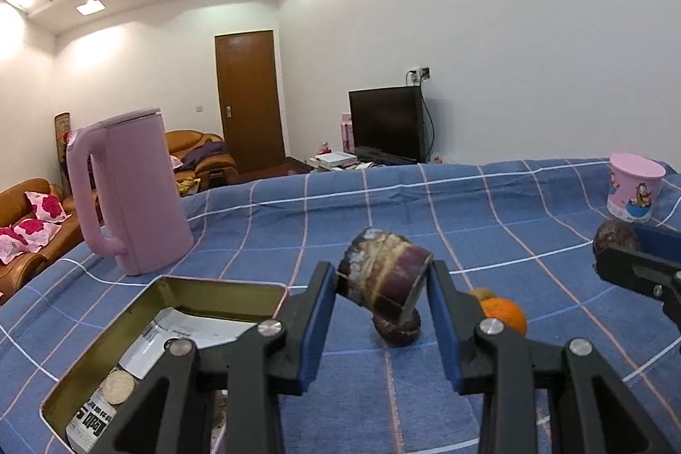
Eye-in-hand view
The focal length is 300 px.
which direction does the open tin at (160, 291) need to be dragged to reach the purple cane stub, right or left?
right
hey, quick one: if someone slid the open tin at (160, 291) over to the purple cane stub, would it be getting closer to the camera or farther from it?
closer
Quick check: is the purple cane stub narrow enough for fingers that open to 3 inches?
yes
